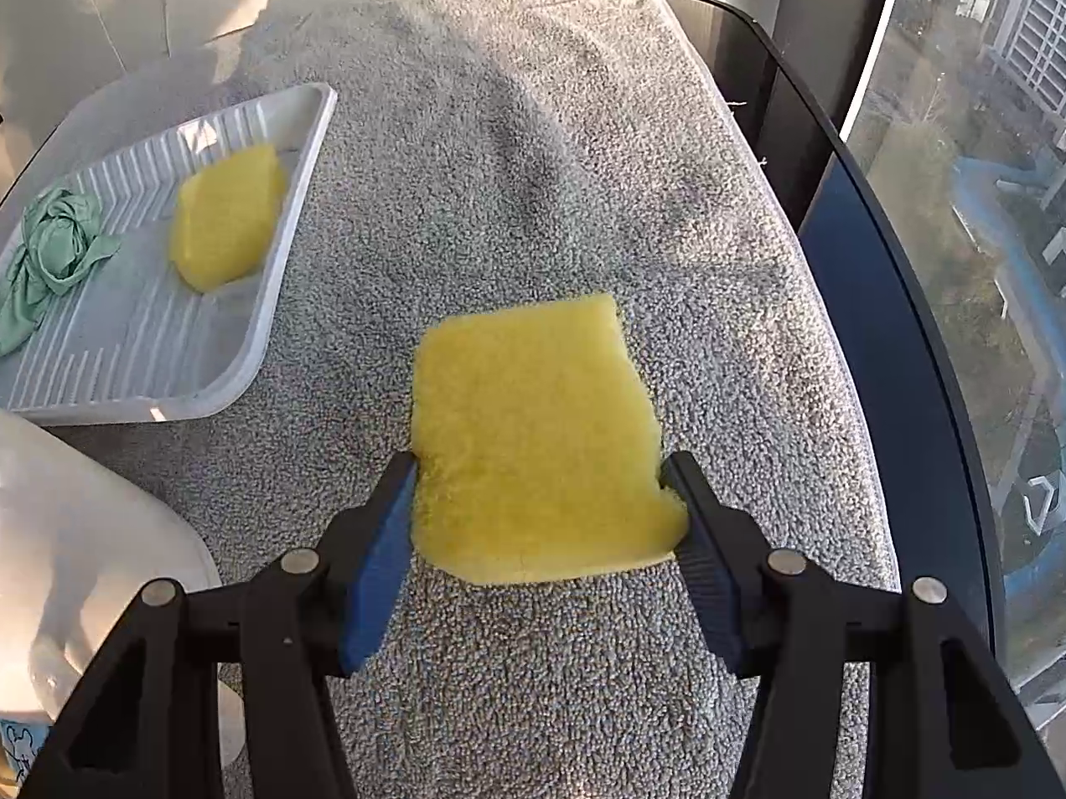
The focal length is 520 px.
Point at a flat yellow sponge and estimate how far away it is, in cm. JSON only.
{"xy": [540, 439], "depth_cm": 10.9}
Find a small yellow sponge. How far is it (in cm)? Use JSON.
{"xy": [230, 229], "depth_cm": 19.6}
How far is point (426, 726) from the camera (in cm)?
11.3
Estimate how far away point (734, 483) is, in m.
0.150
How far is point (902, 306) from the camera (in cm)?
19.1
